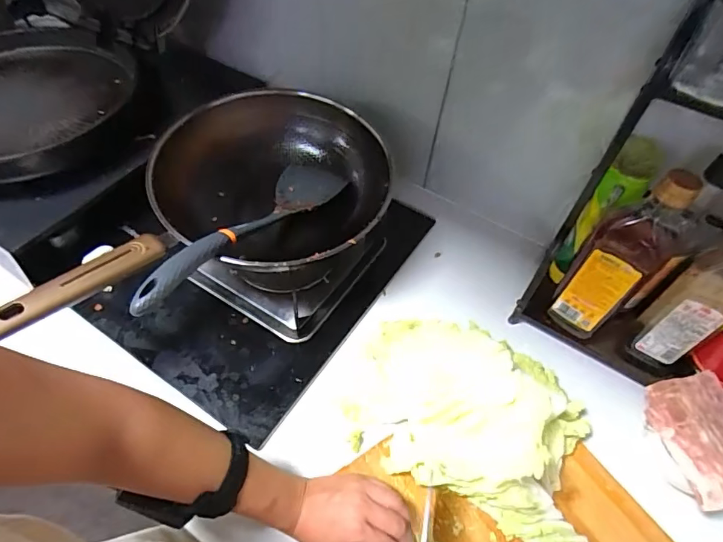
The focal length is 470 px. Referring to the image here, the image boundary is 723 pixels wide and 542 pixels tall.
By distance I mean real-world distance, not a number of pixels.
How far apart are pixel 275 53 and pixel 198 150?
1.062 feet

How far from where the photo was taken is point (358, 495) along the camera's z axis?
17.35 inches

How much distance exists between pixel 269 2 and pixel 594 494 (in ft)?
2.707

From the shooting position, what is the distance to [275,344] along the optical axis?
2.007 feet

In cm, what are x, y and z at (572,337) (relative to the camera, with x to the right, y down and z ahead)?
(28.2, 8.9, 64.1)

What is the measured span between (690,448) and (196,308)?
59.5 centimetres

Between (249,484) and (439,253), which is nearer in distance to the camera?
(249,484)

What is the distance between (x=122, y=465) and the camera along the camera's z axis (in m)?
0.319

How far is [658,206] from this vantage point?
1.544ft

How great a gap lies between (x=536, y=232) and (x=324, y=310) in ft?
1.167

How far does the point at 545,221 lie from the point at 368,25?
42.5 cm

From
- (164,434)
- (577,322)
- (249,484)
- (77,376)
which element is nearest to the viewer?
(77,376)

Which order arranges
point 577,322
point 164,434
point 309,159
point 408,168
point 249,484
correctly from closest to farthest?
point 164,434 < point 249,484 < point 577,322 < point 309,159 < point 408,168

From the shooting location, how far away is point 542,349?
66.0cm

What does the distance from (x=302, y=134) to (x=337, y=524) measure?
0.501 metres

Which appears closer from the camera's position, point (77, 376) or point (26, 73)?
point (77, 376)

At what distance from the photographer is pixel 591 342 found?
0.638 meters

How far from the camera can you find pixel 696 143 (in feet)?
1.742

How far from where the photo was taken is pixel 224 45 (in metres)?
0.866

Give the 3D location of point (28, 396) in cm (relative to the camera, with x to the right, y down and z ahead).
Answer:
(-19.1, 7.2, 26.4)

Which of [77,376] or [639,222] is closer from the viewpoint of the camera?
[77,376]

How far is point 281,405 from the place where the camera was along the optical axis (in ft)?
1.847

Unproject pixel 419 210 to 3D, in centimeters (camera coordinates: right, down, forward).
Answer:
(9.6, -10.0, 78.4)
